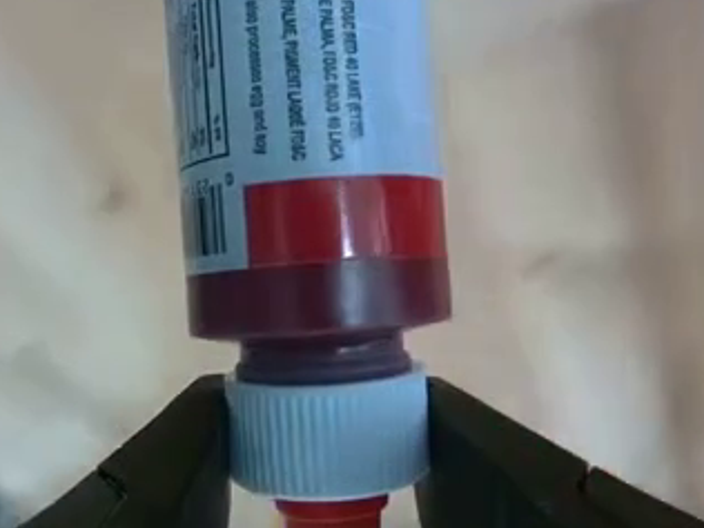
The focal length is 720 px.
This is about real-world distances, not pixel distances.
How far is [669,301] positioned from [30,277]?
0.615 ft

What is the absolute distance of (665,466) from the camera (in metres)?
0.274

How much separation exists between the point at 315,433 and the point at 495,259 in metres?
0.123

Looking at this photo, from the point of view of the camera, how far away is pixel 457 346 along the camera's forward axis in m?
0.230

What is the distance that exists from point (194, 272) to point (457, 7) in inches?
3.48

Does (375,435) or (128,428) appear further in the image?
(128,428)

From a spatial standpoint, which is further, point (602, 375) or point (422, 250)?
point (602, 375)

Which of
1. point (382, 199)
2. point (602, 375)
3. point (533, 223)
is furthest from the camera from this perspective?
point (602, 375)

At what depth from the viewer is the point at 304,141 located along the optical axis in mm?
89

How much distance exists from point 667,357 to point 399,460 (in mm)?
162

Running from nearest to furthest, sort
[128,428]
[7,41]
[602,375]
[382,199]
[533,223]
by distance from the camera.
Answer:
[382,199] < [7,41] < [533,223] < [602,375] < [128,428]

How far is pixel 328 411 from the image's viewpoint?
9.0cm

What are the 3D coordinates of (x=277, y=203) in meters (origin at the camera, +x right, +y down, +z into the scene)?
(-0.009, -0.007, 0.090)

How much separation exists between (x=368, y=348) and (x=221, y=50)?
0.139ft

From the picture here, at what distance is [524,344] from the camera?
228 mm

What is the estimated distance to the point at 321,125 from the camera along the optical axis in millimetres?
90

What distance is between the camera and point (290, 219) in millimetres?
90

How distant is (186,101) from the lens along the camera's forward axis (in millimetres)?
95

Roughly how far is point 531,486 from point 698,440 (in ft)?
0.698

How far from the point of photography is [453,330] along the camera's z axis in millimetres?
225

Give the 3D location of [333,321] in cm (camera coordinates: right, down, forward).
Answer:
(-0.3, 0.7, 9.0)

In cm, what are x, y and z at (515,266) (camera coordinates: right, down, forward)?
(4.4, 0.1, 20.5)

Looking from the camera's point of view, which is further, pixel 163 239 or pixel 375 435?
pixel 163 239
